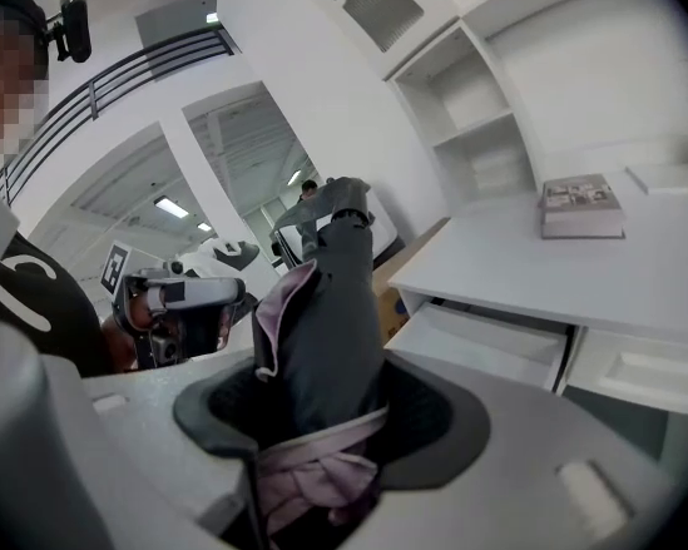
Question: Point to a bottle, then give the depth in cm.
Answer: I can't spot any bottle.

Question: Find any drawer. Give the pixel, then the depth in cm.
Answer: column 491, row 343, 38.3 centimetres

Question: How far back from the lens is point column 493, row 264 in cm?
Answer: 33.4 centimetres

